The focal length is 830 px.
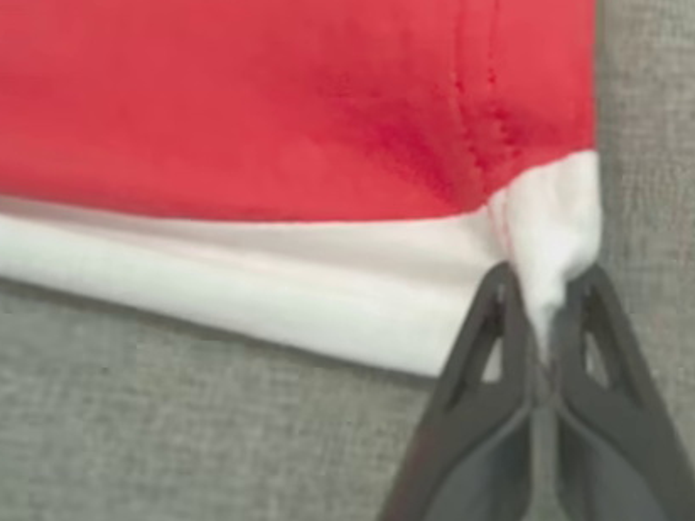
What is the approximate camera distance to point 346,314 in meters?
0.12

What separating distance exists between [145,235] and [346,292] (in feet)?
0.12

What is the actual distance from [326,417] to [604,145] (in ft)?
0.18

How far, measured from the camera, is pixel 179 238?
13.3cm

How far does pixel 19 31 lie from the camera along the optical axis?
0.516ft

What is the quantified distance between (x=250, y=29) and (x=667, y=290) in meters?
0.08

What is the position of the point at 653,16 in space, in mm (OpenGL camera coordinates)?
(47, 38, -122)

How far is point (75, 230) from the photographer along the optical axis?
0.456 ft

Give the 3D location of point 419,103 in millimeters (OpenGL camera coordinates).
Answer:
(11, 23, -123)

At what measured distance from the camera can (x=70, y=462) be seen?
125mm

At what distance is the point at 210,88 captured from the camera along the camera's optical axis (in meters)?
0.14

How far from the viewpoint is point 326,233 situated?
124 millimetres

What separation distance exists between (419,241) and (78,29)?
7.7 cm

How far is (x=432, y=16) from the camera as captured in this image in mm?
127

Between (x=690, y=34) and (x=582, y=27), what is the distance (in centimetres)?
1.7

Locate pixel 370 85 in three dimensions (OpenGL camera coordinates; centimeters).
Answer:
(0.4, 2.7, -12.9)

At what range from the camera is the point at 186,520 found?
0.381ft
